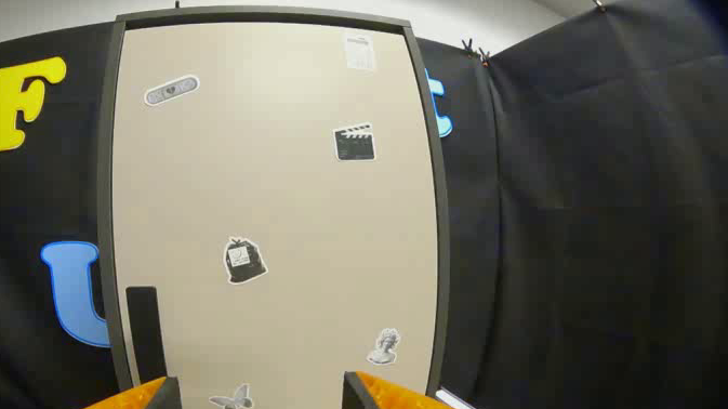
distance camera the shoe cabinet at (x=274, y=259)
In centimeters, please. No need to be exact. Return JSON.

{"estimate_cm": 35}

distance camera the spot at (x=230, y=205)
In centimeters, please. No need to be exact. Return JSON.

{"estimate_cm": 34}

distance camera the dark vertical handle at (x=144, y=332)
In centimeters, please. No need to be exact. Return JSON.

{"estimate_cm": 28}

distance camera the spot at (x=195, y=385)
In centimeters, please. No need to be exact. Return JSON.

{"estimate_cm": 30}

